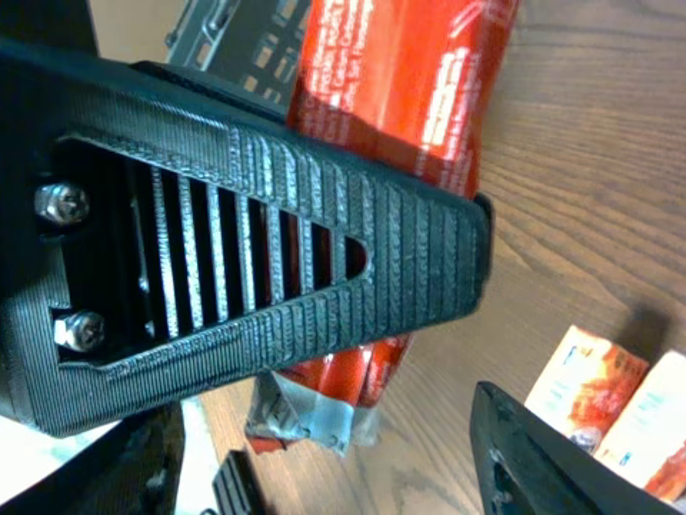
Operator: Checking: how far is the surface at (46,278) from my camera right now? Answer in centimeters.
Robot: The distance from the camera to the surface at (46,278) is 7.0 centimetres.
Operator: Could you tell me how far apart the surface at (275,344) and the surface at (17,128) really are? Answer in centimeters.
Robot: The vector from the surface at (275,344) to the surface at (17,128) has a length of 4.8 centimetres.
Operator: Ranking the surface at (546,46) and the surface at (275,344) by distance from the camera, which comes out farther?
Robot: Comparing the surface at (275,344) and the surface at (546,46), the more distant object is the surface at (546,46).
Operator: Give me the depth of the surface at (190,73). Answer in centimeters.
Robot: From where the picture was taken, the surface at (190,73) is about 9.2 centimetres away.
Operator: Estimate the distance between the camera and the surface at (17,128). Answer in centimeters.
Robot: The distance from the camera to the surface at (17,128) comes out to 6.4 centimetres.
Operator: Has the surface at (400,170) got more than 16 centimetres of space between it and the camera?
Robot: no
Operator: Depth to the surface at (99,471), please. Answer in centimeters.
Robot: From where the picture was taken, the surface at (99,471) is about 6.3 centimetres away.
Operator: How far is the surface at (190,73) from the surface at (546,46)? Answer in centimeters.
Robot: Going straight from the surface at (190,73) to the surface at (546,46) covers 45.9 centimetres.
